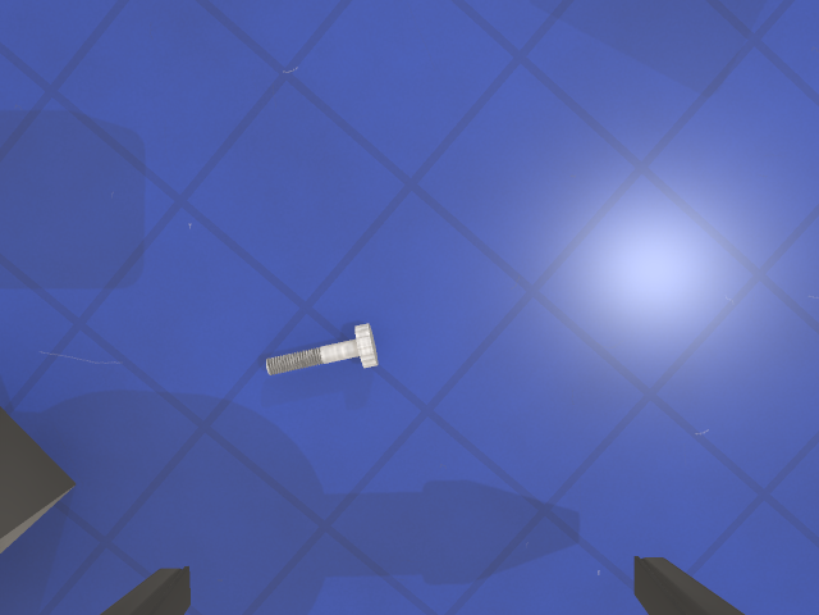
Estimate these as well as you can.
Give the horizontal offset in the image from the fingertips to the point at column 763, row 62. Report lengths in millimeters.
97 mm to the right
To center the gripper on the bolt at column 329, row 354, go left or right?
left
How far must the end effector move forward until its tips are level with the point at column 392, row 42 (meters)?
0.025 m
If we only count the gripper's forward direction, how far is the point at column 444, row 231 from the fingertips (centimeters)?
2.7 cm
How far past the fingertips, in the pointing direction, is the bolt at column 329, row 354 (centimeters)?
2.0 cm
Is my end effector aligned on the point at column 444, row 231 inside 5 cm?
no
